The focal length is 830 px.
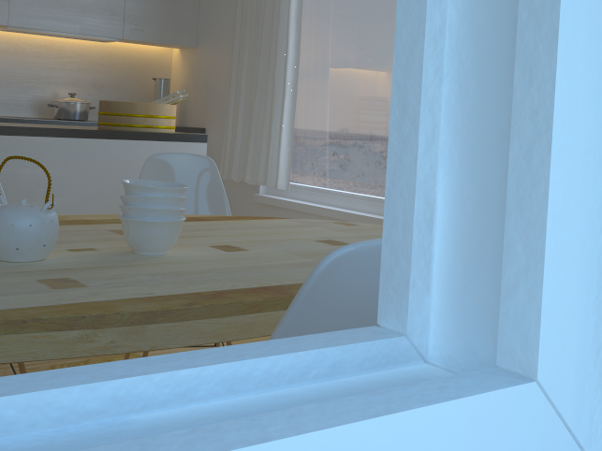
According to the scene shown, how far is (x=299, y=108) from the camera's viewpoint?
208 inches

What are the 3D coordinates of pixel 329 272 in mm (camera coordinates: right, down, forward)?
(35, 57, 1036)

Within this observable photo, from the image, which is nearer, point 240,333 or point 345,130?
point 240,333

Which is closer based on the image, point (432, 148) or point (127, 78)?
point (432, 148)

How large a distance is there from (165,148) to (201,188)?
865 millimetres

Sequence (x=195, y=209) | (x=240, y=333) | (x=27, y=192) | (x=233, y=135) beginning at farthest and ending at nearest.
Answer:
1. (x=233, y=135)
2. (x=27, y=192)
3. (x=195, y=209)
4. (x=240, y=333)

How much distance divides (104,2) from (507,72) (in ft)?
19.2

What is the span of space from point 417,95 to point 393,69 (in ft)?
0.04

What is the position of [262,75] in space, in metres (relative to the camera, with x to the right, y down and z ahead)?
(-0.25, -0.97, 5.27)

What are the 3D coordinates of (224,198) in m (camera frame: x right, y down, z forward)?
(-0.29, -0.10, 3.11)

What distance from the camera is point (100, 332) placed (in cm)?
133

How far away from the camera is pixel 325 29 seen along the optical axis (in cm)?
505

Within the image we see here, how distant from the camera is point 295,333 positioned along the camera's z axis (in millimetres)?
1055

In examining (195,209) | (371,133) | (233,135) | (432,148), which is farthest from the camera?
(233,135)

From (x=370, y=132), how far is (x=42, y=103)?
8.40 ft

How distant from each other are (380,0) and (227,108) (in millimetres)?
1605

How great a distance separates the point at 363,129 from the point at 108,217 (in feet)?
8.41

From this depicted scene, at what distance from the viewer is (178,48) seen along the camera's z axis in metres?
6.30

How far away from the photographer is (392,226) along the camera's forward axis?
0.72 feet

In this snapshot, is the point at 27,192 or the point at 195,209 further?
the point at 27,192

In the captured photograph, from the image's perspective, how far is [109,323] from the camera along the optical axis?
133 cm

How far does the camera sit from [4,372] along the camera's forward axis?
3324mm

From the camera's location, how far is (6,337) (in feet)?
4.15
